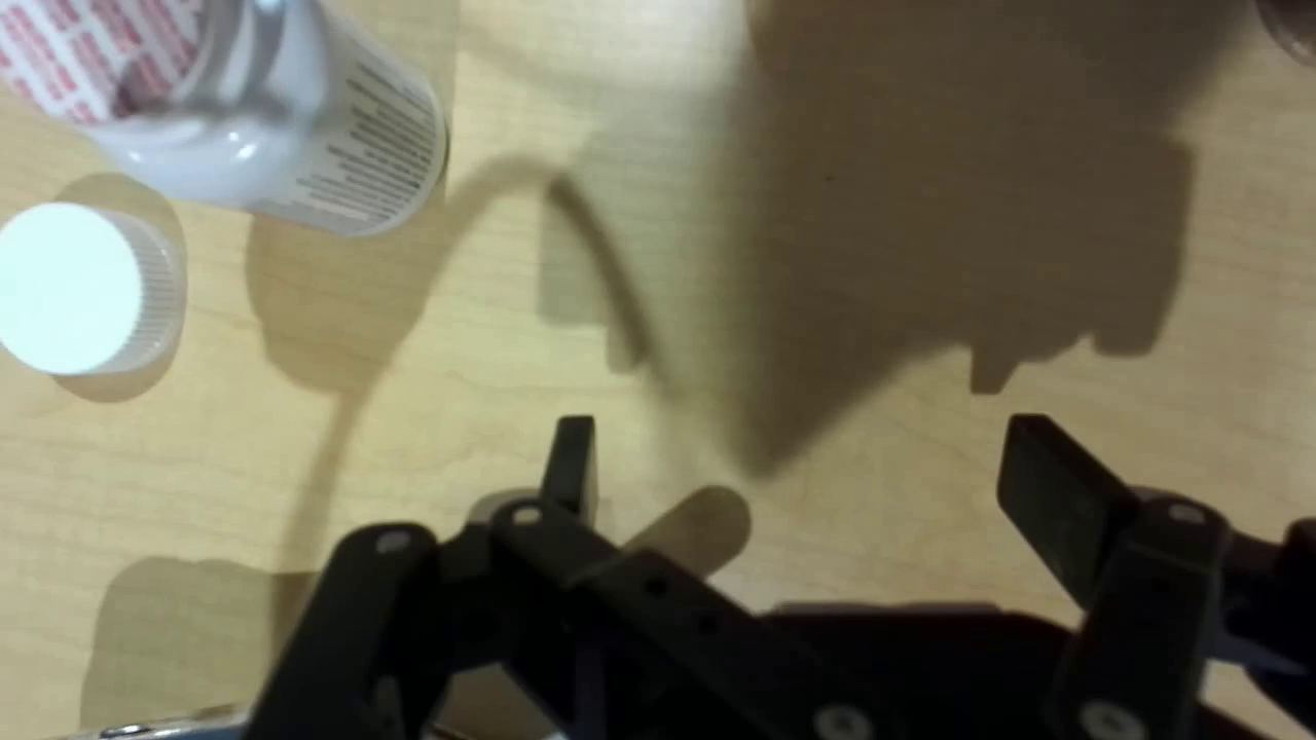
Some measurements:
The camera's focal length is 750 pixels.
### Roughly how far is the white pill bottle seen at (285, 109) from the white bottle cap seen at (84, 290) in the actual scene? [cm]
It's about 10.1 centimeters.

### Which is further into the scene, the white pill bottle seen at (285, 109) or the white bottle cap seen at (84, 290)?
The white bottle cap, I'd say.

